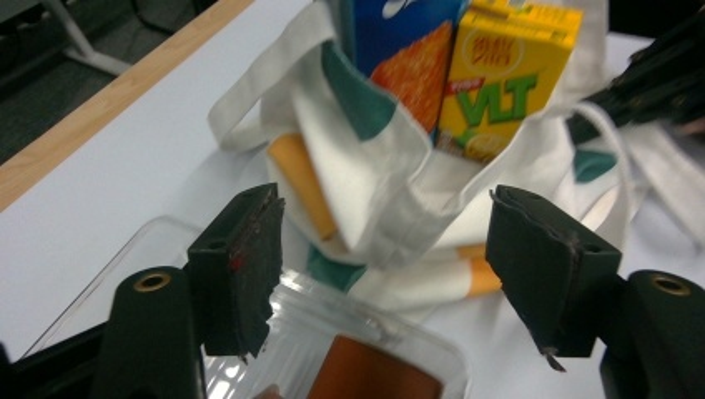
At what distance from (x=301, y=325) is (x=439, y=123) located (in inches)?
6.75

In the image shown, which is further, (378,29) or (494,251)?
(378,29)

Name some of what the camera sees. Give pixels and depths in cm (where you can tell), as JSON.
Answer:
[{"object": "white tote bag", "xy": [366, 150], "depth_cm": 18.5}, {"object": "clear lidded container", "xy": [298, 333]}, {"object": "blue snack packet", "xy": [399, 32], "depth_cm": 18.8}, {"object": "yellow drink carton", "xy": [511, 75], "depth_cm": 21.8}]

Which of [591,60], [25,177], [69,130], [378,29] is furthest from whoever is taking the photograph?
[69,130]

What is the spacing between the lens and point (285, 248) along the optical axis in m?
0.248

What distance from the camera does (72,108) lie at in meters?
1.322

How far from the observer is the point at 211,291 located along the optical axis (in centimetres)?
7.1

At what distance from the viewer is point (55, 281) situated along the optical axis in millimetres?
239

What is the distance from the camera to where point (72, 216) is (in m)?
0.270

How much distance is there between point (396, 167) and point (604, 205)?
0.544 ft

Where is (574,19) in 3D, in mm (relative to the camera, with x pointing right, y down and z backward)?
(126, -103, -204)

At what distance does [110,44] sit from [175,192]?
1.722 meters

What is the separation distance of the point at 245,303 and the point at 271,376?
0.488 ft

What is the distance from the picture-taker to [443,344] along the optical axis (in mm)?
203

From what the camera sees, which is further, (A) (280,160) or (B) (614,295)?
(A) (280,160)

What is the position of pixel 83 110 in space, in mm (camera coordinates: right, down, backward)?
(-281, -94, -375)

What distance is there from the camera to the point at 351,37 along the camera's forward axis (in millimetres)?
167

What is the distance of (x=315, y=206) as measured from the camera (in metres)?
0.206
